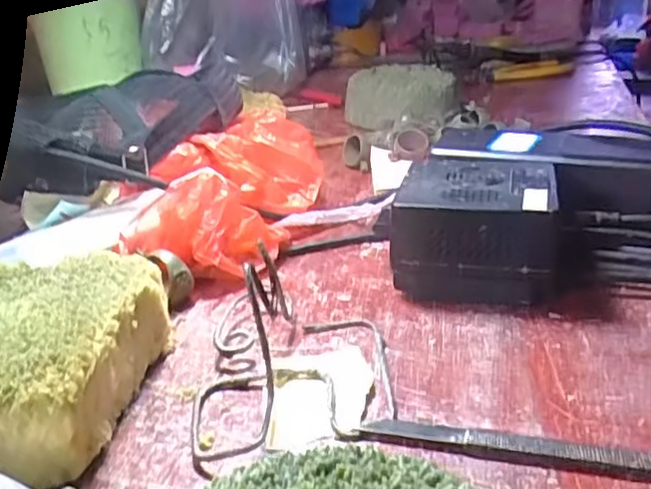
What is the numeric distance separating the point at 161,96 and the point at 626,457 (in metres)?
0.348

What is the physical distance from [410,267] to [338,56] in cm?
64.8

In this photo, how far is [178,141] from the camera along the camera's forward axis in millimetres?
403

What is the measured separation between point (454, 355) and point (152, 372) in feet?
0.422

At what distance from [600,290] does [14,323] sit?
258mm

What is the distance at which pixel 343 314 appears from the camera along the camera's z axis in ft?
1.033

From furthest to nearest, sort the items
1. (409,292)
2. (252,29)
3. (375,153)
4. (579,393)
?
(252,29)
(375,153)
(409,292)
(579,393)

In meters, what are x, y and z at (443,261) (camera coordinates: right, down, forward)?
(0.056, 0.008, 0.312)

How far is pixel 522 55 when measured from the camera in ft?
2.868

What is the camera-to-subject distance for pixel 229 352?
276 mm

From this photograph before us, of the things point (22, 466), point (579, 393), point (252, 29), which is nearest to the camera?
point (22, 466)

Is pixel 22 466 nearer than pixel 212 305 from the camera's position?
Yes

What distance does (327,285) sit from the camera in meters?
0.340

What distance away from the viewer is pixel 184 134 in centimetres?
40.3

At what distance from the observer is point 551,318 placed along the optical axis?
29.9 cm

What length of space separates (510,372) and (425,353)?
0.120 feet

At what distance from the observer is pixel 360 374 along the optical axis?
0.876ft

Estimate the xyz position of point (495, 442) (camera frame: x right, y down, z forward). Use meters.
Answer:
(0.058, 0.067, 0.223)

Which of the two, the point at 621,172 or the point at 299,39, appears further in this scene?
the point at 299,39

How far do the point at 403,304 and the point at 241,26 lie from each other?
52.2 centimetres

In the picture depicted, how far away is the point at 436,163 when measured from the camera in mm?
358

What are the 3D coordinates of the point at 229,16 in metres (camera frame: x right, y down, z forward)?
(-0.107, -0.255, 0.730)

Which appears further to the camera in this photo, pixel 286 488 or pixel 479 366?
pixel 479 366
